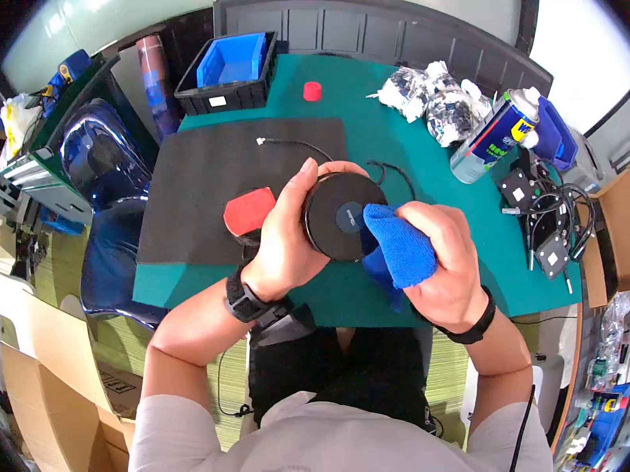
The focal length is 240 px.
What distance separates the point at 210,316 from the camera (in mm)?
225

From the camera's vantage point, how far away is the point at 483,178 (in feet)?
1.253

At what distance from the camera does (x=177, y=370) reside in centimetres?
22.3

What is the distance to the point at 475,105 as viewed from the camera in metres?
0.332

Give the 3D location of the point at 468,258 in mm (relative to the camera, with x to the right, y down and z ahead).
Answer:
(115, 16, 155)

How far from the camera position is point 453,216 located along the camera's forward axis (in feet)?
0.524

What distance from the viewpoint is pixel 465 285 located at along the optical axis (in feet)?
0.509

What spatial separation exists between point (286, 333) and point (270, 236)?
4.64 inches

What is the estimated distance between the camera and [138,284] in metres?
0.292

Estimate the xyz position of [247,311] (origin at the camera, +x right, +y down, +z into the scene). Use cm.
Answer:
(-6.5, 7.1, 21.8)

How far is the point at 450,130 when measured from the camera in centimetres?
34.9

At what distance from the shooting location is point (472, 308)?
19.5 cm

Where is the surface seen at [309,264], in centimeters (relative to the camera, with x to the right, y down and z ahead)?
(-0.6, 2.7, 22.3)
